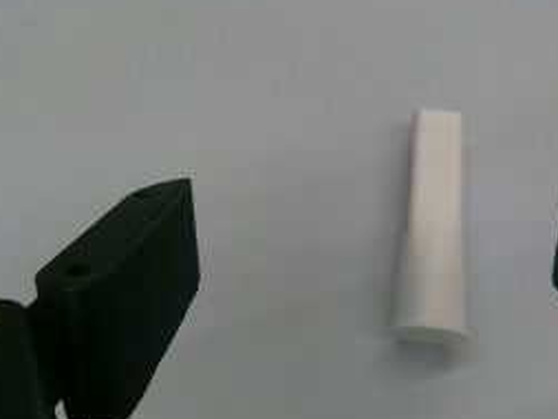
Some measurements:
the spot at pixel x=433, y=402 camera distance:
16.2 centimeters.
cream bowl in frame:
False.
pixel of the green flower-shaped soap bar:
Not visible.
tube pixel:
x=435, y=226
